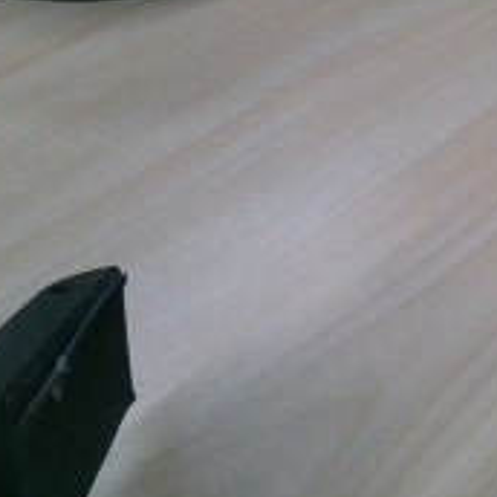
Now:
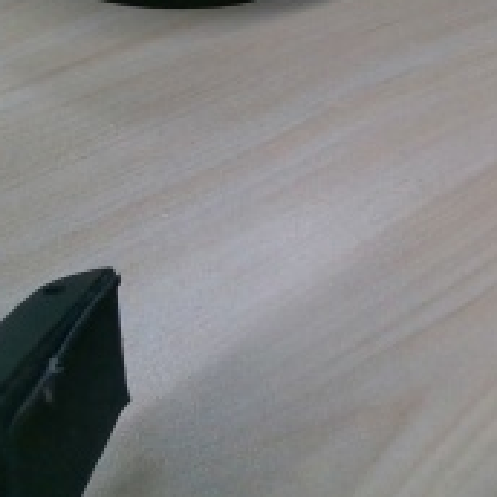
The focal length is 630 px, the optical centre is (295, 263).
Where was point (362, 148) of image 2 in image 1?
[315, 128]
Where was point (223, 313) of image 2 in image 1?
[172, 317]
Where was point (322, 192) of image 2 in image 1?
[272, 179]
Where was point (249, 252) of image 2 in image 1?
[197, 250]
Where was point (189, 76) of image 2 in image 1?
[128, 70]
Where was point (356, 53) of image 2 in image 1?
[306, 26]
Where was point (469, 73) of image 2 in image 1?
[430, 35]
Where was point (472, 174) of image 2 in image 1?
[435, 144]
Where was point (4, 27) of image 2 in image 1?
out of view
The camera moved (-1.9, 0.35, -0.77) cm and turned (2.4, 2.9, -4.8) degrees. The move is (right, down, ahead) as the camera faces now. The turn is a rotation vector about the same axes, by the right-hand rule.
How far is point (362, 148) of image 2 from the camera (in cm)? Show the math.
Same point in image 1: (315, 128)
Lens distortion: small
Without the rotation = (315, 128) rotated by (-2.4, -2.9, 4.8) degrees = (293, 156)
Disparity in x = 293 − 362 = -69 px
Pixels from centre = 293 − 295 = -2 px
Depth = (focal length × move right − pixels from centre × move ahead) ÷ disparity = (630 × (-1.9) − (-2) × (-0.77)) ÷ (-69) = (-1197 − 1.54) ÷ (-69) = -1198.54 ÷ (-69) = 17.4 cm
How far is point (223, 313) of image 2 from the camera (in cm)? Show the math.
Same point in image 1: (172, 317)
Lens distortion: small
Without the rotation = (172, 317) rotated by (-2.4, -2.9, 4.8) degrees = (133, 332)
Disparity in x = 133 − 223 = -90 px
Pixels from centre = 133 − 295 = -162 px
Depth = (focal length × move right − pixels from centre × move ahead) ÷ disparity = (630 × (-1.9) − (-162) × (-0.77)) ÷ (-90) = (-1197 − 124.74) ÷ (-90) = -1321.74 ÷ (-90) = 14.7 cm
